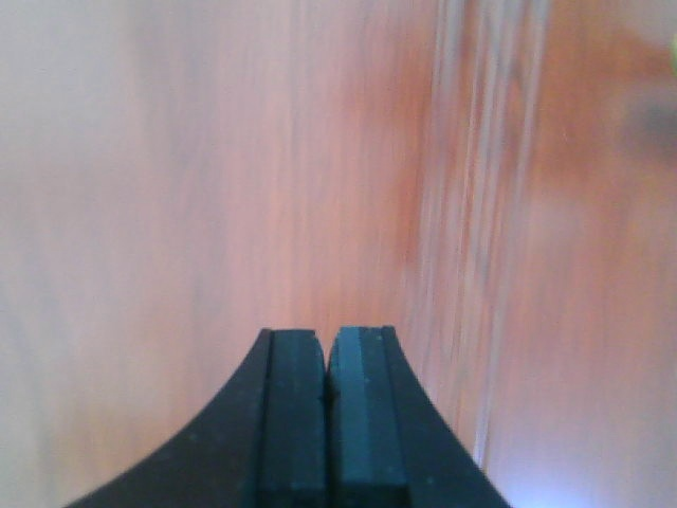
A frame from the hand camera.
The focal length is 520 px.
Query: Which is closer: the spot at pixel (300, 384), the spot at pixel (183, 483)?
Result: spot at pixel (183, 483)
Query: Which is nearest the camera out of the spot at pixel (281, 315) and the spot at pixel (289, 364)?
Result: spot at pixel (289, 364)
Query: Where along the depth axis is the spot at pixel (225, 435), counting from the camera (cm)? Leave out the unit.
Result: 7.3
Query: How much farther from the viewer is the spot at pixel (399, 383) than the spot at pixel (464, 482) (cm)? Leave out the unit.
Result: 2.1
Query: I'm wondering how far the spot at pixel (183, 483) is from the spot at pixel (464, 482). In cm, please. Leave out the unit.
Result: 3.4
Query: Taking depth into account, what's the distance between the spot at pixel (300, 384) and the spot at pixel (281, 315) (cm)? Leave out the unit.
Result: 31.9
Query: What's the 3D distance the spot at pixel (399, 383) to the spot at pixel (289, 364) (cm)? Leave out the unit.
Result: 1.9
